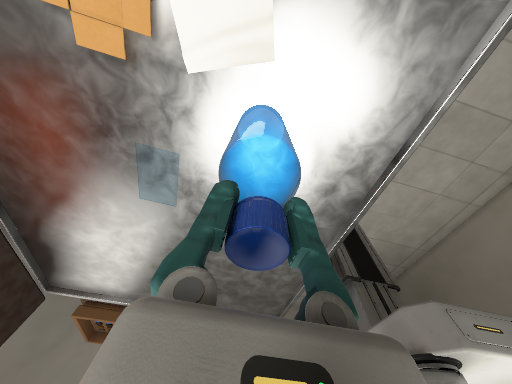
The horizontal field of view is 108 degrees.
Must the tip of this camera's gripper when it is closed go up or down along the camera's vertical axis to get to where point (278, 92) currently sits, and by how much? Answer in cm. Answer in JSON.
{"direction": "up", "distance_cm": 22.2}

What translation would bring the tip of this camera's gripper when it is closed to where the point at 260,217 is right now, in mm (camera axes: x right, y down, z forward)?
(-1, 5, -32)

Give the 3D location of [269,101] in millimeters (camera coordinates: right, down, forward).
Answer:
(30, -200, 411)

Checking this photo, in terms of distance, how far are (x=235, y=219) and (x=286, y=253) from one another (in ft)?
0.102

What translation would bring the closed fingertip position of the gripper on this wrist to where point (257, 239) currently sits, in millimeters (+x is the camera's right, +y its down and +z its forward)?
(-2, 15, -33)

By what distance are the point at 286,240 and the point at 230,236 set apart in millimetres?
27

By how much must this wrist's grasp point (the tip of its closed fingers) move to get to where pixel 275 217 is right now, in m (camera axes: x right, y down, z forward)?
(0.007, 0.005, -0.028)

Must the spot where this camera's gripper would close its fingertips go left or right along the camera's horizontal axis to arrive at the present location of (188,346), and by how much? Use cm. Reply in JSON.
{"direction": "left", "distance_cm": 1.6}

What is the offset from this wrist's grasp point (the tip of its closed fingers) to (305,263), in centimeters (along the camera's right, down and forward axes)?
(2.1, 2.7, -3.2)

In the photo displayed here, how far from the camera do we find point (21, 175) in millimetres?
534

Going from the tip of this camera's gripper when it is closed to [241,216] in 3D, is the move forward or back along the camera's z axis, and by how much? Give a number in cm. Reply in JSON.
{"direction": "back", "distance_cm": 2.7}

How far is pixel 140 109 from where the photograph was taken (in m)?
0.428

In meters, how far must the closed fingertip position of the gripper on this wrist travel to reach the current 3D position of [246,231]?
0.038

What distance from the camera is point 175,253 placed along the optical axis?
7.0cm

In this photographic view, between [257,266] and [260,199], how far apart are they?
0.120ft

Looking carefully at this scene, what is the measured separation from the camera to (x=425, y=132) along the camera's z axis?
0.414m

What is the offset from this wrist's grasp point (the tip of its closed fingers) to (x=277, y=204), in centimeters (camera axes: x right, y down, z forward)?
(1.0, -0.1, -1.5)

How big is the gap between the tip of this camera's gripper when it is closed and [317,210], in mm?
490

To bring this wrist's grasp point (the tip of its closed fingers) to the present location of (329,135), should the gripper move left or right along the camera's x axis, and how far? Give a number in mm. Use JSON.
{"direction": "right", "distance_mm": 174}

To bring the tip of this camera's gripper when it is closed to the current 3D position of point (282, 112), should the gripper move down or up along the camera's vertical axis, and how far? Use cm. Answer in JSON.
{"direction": "up", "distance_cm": 18.8}
